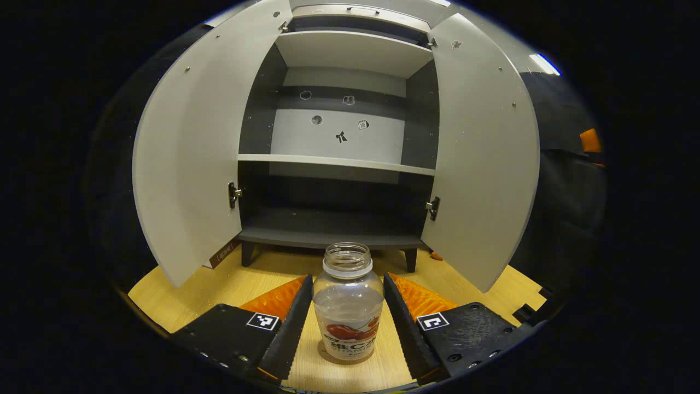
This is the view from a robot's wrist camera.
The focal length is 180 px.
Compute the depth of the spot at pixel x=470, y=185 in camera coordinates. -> 260 mm
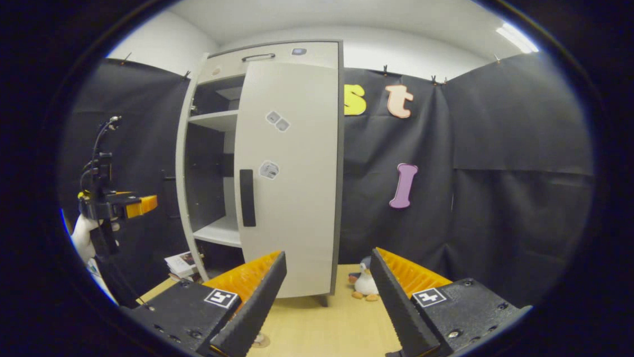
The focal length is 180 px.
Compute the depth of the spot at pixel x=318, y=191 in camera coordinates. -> 459 mm
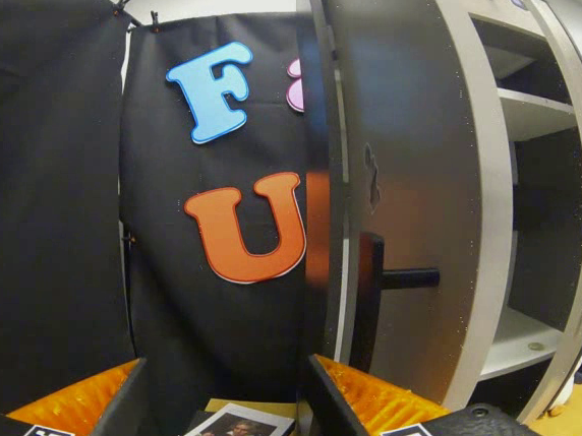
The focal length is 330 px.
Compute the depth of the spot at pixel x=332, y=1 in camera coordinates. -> 327 mm
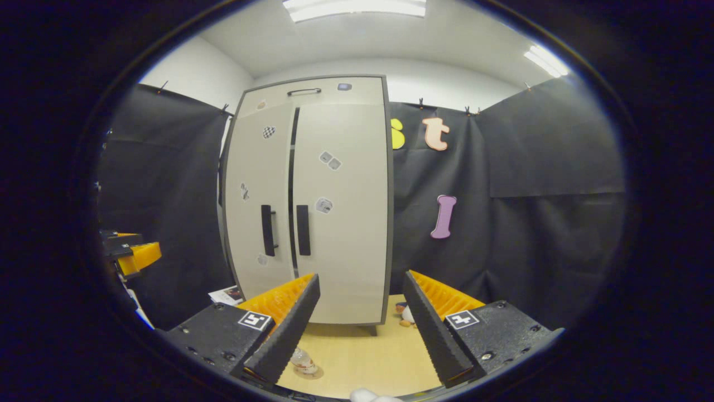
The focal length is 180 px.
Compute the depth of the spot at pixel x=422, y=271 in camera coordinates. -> 1016 mm
